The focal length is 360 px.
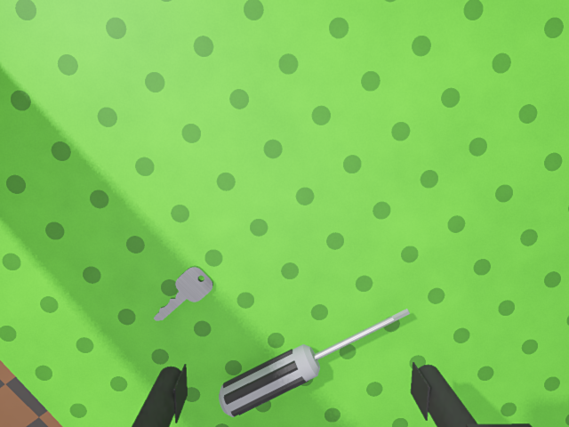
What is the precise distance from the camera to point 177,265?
213 millimetres

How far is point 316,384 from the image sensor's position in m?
0.230

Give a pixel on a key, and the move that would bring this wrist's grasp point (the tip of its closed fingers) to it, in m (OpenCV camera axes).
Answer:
(188,290), offset (-0.064, -0.027, 0.054)

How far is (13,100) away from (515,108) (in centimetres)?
27.4

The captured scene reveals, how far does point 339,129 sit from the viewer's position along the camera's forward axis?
0.201m

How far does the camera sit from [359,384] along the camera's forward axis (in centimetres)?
23.1

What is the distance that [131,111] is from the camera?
0.642 ft

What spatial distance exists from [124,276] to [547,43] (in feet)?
0.890

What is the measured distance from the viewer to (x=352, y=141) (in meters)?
0.202

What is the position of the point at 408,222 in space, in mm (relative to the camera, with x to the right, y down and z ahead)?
(73, 5, 212)

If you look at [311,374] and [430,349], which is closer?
[311,374]

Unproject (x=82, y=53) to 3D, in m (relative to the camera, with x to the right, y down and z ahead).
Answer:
(-0.107, -0.084, 0.190)

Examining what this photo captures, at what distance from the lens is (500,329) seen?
0.227 metres

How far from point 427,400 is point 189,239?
143mm

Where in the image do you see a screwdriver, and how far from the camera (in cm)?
(283, 373), 20.6 cm

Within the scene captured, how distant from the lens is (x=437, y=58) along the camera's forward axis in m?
0.196

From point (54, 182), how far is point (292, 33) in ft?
0.508

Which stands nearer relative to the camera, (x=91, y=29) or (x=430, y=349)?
(x=91, y=29)
